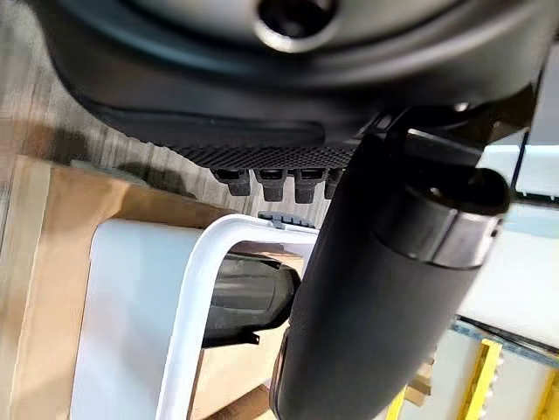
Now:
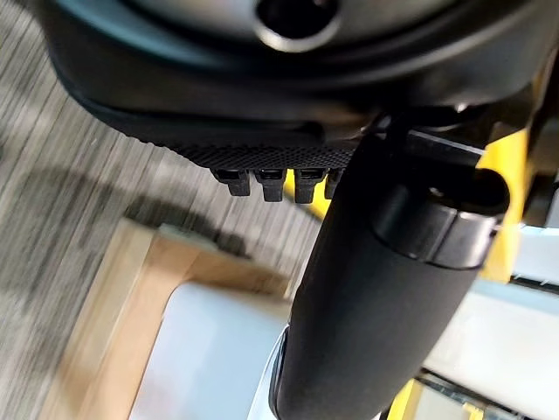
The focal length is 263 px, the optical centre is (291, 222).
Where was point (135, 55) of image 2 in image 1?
on the gripper
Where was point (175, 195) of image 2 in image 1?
[81, 127]
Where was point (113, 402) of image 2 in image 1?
[56, 345]
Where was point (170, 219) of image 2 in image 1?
[84, 155]
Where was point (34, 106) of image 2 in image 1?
out of view
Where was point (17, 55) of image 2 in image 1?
out of view
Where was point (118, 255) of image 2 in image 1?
[22, 197]
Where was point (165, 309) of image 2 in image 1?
[91, 248]
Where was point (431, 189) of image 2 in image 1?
on the gripper
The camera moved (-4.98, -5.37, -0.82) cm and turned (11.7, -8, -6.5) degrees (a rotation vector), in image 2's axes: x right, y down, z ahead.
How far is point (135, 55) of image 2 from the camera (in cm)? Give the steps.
Match in image 1: it moves with the camera, so can't triangulate
Depth by eye ≈ 4.5 cm
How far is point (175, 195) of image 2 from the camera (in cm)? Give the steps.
Match in image 1: (81, 127)
Lens distortion: small
Corrected for the turn = (81, 127) rotated by (-11.7, 8, 6.5) degrees = (152, 172)
Parallax in x = 152 - 175 = -23 px
Pixels from centre = 152 - 291 = -139 px
Depth = (focal length × move right - pixels from centre × move ahead) / parallax = (263 × (-4.98) - (-139) × (-0.82)) / (-23) = (-1309.74 - 113.98) / (-23) = -1423.72 / (-23) = 61.9 cm
